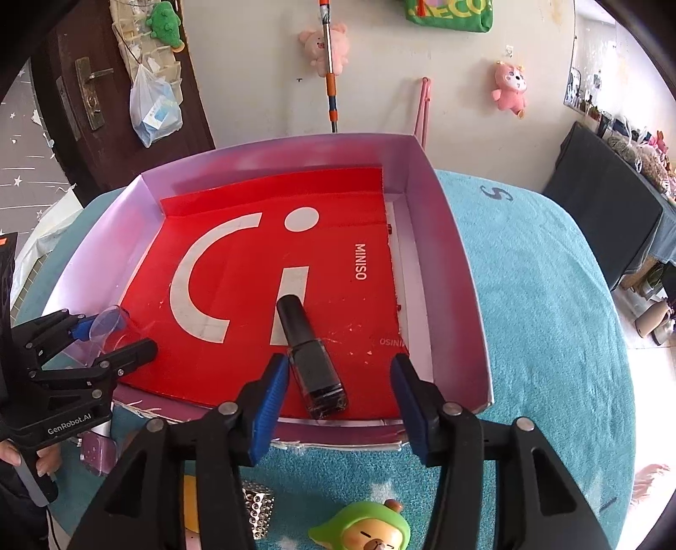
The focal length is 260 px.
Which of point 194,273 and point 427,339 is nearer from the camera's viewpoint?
point 427,339

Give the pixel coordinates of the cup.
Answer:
(111,328)

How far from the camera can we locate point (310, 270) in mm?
193

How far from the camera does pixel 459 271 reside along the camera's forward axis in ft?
0.367

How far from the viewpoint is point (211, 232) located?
0.231m

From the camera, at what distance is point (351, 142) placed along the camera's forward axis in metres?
0.198

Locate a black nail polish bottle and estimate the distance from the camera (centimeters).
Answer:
[311, 353], 13.1 centimeters

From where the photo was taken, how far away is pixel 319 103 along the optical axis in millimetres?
904

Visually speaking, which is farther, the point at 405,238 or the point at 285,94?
the point at 285,94

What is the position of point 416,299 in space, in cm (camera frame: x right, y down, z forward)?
(5.3, 0.4, 17.1)

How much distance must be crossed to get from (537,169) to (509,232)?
1220 mm

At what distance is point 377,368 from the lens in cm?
14.7

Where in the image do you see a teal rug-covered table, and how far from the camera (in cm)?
(549, 339), 14.5 cm

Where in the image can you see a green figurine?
[372, 529]

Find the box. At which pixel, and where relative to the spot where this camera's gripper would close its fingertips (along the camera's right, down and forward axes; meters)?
(448, 271), offset (0.056, -0.048, -0.004)

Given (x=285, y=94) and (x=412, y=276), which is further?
(x=285, y=94)

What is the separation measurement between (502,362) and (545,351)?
4.1 centimetres

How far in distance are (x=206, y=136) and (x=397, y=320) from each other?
1.403m

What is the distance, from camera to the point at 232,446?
0.061 m

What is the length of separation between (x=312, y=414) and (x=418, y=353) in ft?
0.239

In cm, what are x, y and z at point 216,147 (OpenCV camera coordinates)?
(-66.6, -79.8, 113.2)

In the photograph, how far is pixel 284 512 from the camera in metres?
0.102
